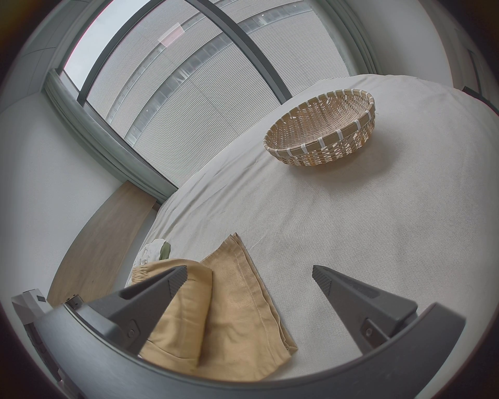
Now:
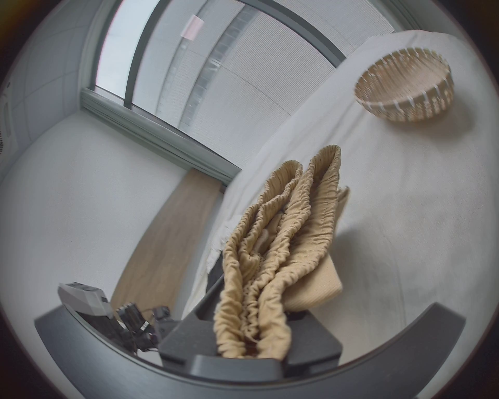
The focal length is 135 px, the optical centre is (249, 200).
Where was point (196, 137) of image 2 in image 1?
[137, 149]
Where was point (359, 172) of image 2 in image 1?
[251, 212]
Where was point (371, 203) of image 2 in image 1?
[251, 244]
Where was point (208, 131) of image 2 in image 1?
[149, 145]
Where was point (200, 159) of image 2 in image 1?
[137, 172]
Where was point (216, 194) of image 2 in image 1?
[148, 212]
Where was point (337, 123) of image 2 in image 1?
[254, 160]
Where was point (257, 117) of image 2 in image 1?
[198, 140]
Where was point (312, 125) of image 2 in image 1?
[237, 158]
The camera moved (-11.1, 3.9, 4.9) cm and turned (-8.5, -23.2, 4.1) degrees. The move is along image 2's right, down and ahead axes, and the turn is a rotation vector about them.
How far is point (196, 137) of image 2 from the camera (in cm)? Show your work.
Match in image 1: (137, 149)
Lens distortion: too large to triangulate
Depth by eye ≈ 129.7 cm
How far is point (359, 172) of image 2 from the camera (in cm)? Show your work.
Match in image 1: (251, 212)
Lens distortion: too large to triangulate
Depth by eye ≈ 24.1 cm
